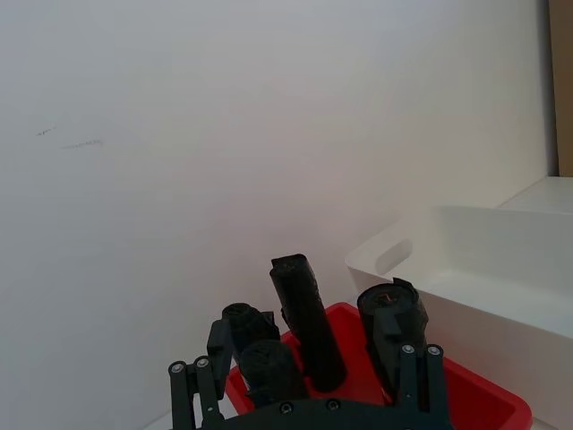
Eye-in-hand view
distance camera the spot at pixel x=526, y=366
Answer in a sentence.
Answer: The estimated depth of the spot at pixel x=526, y=366 from the camera is 298 mm.
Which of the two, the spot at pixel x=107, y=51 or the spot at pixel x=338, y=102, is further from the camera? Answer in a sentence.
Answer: Between the spot at pixel x=107, y=51 and the spot at pixel x=338, y=102, the greater distance from the camera belongs to the spot at pixel x=338, y=102.
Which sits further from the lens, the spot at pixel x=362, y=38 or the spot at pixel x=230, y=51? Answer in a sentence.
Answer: Of the spot at pixel x=230, y=51 and the spot at pixel x=362, y=38, the more remote from the camera is the spot at pixel x=362, y=38.
